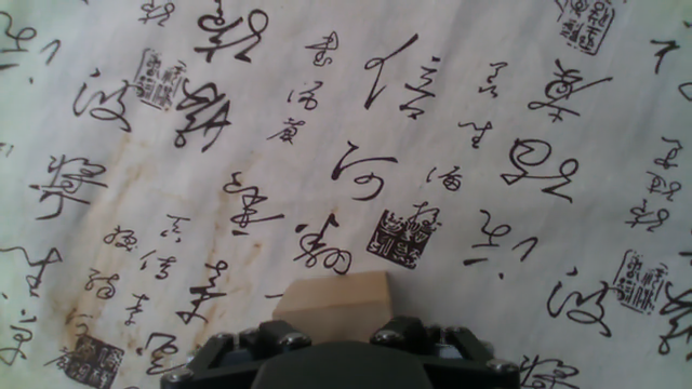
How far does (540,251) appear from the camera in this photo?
276mm

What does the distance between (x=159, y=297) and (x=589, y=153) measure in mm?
259

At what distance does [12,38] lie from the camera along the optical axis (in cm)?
28.5

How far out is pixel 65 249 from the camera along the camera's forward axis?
0.950 ft

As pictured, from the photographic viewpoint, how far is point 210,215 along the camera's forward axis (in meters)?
0.285

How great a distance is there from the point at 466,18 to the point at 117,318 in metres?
0.266

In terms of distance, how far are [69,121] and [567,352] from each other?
0.316 meters

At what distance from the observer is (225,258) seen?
285 mm

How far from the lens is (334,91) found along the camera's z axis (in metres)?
0.277

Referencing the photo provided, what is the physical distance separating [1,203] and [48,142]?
4.7 centimetres

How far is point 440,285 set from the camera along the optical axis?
0.280 m

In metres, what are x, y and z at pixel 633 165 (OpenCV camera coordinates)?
(0.156, -0.013, 0.270)

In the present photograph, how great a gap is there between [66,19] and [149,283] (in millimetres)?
160

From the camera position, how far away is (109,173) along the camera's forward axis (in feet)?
0.941

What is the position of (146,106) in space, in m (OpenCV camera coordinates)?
(-0.117, -0.048, 0.284)

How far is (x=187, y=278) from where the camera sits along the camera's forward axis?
287mm

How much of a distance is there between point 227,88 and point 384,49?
0.302ft

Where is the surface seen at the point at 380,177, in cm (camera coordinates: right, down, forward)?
(1.8, -0.7, 27.8)
